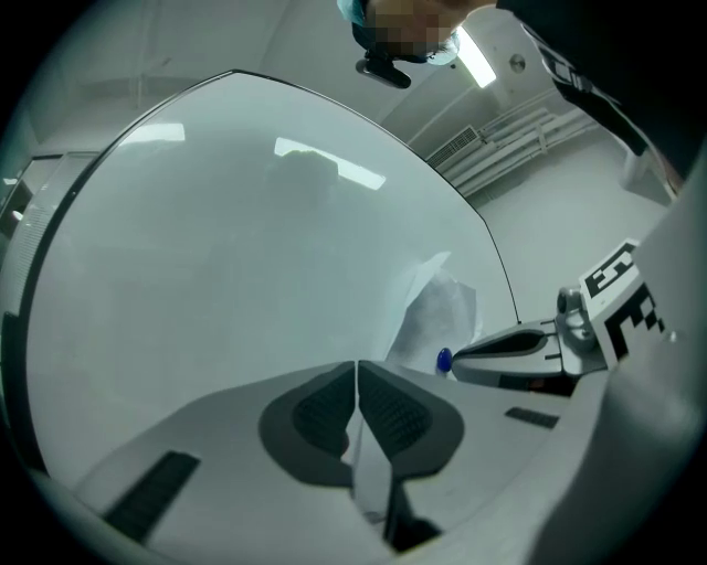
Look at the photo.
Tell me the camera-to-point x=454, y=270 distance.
25.9 cm
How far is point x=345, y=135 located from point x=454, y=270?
30.3 cm
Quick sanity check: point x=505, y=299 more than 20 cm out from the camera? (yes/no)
Yes
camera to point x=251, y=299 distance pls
9.9 cm
